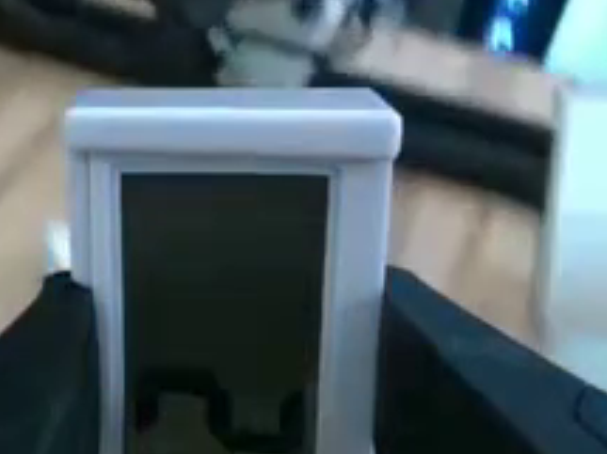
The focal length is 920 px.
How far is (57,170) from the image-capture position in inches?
21.01

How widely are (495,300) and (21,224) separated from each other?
0.261 metres

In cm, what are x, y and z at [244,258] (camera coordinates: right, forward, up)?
(-0.7, 10.1, -0.3)

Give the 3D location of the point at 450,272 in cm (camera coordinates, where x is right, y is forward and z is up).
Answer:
(7.8, 53.0, -2.4)

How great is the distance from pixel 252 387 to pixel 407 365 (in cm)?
2.2

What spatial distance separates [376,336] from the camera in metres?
0.100

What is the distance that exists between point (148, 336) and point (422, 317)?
1.21 inches

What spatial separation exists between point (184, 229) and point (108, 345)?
0.054 feet

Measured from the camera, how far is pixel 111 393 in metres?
0.105

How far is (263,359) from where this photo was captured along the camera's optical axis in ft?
0.345

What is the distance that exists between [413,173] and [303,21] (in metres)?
0.126

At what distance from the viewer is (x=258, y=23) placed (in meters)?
0.589

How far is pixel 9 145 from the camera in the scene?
0.544 m

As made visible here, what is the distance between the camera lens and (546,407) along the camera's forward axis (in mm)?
76

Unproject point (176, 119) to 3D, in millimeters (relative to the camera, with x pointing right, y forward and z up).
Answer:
(-14, 96, 11)

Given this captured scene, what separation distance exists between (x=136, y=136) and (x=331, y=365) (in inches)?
1.33

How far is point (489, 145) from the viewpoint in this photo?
60.5 centimetres

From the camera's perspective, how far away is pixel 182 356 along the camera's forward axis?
0.343 feet
